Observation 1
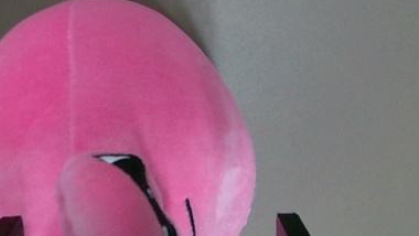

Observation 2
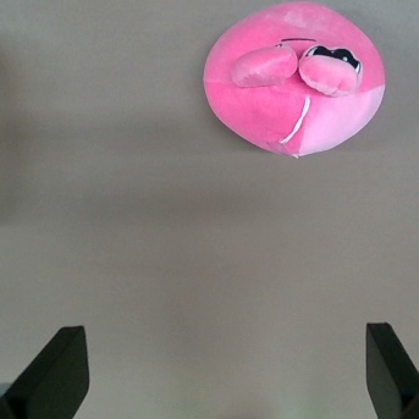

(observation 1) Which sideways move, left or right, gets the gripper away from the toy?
right

